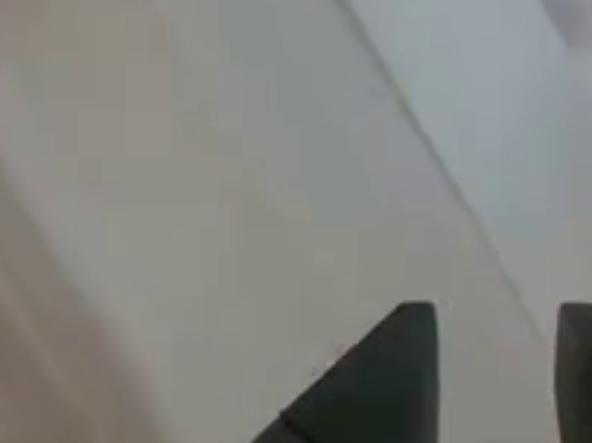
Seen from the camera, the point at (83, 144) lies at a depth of 24.4 cm.
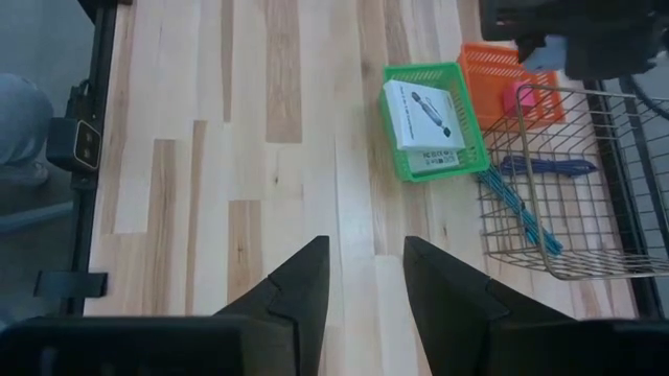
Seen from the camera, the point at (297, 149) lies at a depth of 43.8 cm.
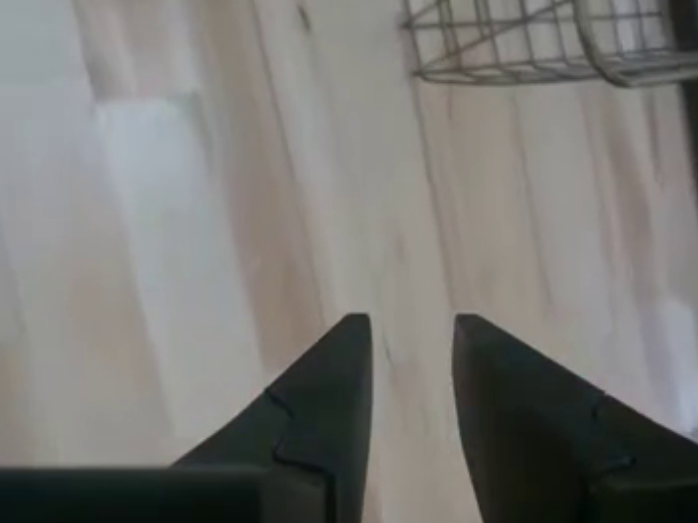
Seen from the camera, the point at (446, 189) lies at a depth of 34.1 cm.
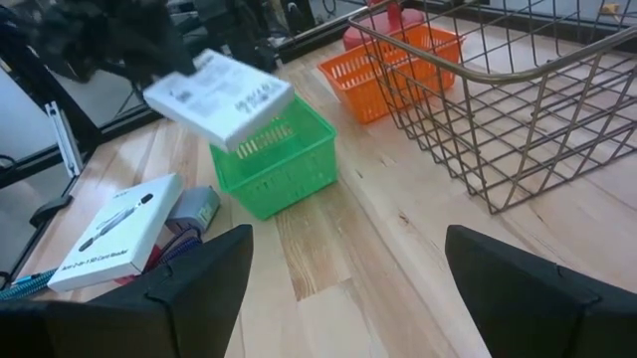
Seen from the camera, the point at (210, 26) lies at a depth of 61.6 cm.
